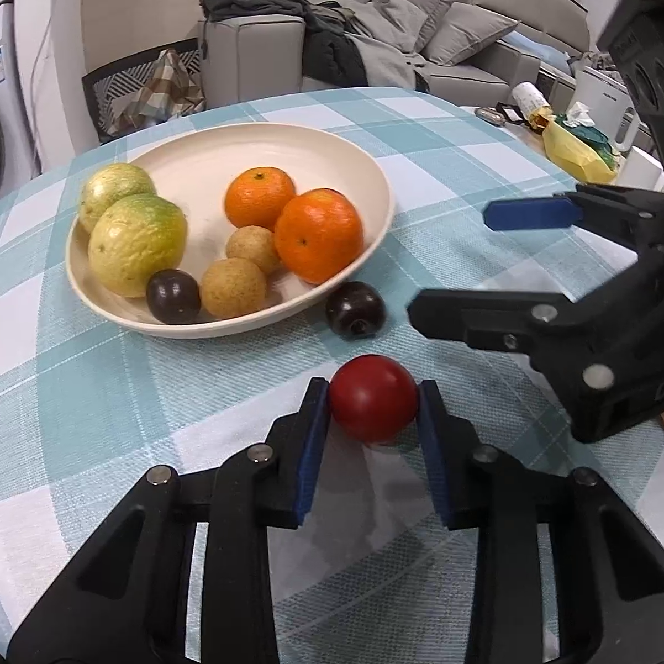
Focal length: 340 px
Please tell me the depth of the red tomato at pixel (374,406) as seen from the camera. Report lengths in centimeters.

Depth: 10.5 cm.

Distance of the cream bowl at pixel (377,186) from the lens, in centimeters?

19.8 cm from the camera.

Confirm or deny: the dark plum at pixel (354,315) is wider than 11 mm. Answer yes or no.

Yes

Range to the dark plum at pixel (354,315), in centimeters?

It's 14.0 cm away.

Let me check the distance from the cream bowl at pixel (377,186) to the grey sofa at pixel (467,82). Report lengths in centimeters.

Roughly 120.0 cm.

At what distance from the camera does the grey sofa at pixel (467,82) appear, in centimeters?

106.0 cm from the camera.

